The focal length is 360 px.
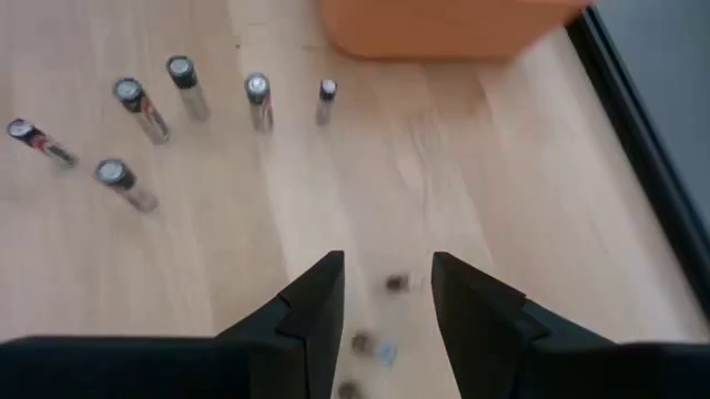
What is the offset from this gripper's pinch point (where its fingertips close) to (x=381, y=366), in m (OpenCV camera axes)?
(0.004, 0.082, 0.110)

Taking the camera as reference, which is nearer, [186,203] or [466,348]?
[466,348]

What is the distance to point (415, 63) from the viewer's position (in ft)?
0.95

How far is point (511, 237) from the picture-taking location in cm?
26.2

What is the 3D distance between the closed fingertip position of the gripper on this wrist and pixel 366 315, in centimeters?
12.8

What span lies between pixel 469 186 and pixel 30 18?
319mm

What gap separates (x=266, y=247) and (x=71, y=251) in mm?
108

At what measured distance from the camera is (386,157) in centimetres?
26.0

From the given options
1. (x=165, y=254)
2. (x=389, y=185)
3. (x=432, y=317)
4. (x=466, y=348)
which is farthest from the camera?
(x=389, y=185)

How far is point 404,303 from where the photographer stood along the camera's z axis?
23.3 cm

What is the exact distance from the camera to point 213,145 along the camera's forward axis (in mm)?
237

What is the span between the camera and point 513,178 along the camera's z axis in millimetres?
276

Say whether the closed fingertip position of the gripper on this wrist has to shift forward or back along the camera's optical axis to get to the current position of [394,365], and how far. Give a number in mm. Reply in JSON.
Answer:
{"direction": "forward", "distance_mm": 112}

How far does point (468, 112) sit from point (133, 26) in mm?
252

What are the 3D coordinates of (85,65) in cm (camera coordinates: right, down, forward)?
(-17.8, -8.9, 23.5)

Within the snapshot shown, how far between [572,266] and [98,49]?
1.201 feet

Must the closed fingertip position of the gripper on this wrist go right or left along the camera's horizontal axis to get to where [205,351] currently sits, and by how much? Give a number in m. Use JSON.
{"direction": "left", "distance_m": 0.026}

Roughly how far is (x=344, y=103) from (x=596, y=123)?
0.720 feet

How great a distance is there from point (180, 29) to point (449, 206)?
231 mm

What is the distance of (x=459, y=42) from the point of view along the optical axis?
267mm

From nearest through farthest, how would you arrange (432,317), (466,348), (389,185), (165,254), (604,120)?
(466,348) → (165,254) → (432,317) → (389,185) → (604,120)

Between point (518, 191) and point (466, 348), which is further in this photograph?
point (518, 191)

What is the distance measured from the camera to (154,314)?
203mm

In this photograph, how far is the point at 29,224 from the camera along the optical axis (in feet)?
0.67

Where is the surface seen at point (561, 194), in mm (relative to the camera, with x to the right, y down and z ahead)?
(160, -6, 281)

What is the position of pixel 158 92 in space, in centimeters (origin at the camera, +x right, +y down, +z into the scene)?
(-13.3, -7.3, 24.0)

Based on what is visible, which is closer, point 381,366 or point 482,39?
point 381,366
